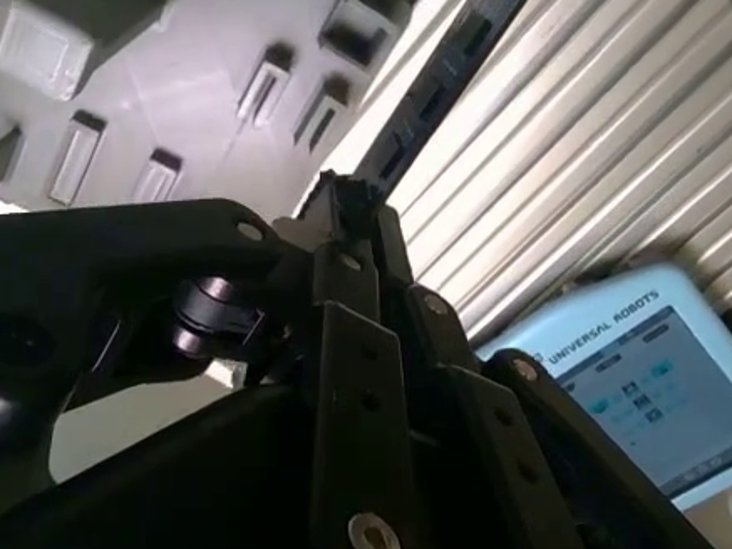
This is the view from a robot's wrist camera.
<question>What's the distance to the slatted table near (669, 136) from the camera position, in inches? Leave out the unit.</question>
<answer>15.7</answer>
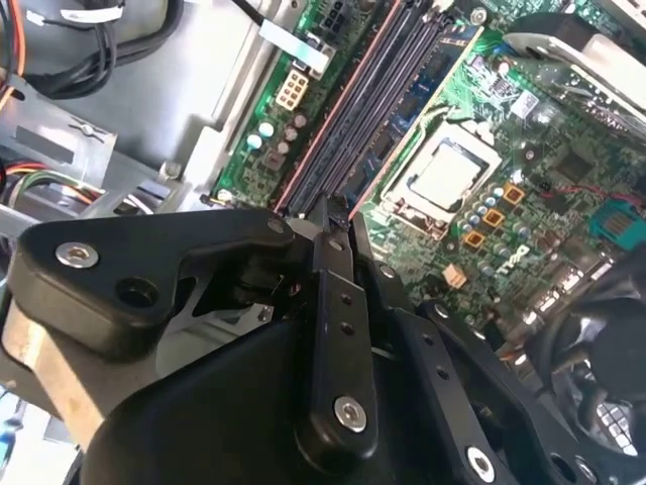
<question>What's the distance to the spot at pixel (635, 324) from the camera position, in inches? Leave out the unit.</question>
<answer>7.9</answer>
